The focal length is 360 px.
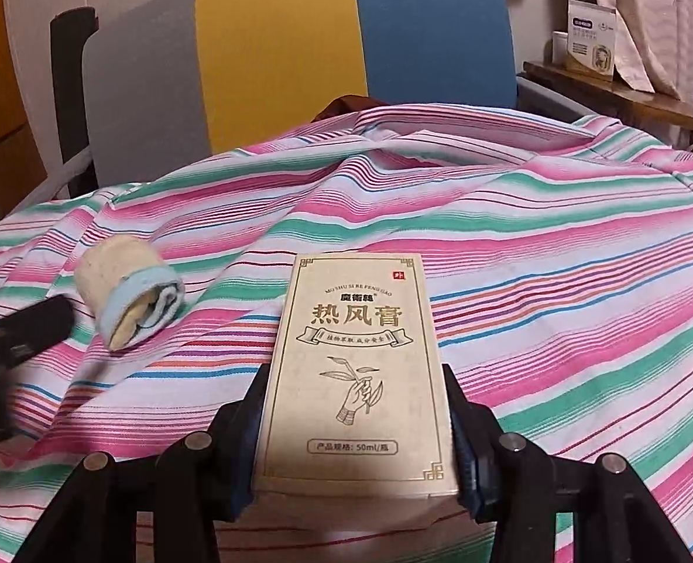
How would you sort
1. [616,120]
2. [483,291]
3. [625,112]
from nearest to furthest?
[483,291] → [616,120] → [625,112]

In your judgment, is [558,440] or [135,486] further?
[558,440]

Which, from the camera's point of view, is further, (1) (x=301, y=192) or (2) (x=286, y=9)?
(2) (x=286, y=9)

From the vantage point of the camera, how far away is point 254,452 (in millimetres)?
82

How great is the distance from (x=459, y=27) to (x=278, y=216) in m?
0.724

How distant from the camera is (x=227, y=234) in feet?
0.824

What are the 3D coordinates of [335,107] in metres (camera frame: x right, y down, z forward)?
(-0.019, -0.274, 0.520)

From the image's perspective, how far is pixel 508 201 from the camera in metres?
0.242

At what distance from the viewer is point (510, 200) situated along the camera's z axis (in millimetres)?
243

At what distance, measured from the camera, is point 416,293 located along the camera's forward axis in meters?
0.123

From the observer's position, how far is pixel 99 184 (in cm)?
78.8

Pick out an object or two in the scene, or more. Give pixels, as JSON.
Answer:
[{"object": "wooden shelf", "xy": [655, 102]}]

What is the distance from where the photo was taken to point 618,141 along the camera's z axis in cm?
40.9

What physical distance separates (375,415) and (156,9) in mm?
994

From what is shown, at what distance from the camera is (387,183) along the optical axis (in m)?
0.283

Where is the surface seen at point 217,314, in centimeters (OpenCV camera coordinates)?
(-6.9, 1.8, 18.2)

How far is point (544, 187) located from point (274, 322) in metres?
0.240

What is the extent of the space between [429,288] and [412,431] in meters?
0.113
